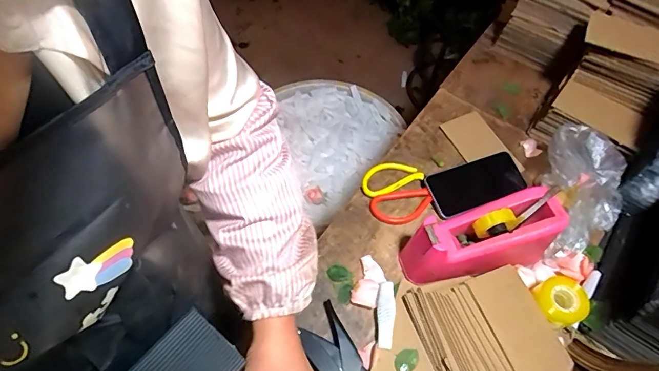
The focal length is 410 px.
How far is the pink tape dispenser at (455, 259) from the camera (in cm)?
56.3
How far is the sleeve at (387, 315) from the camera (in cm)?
55.0
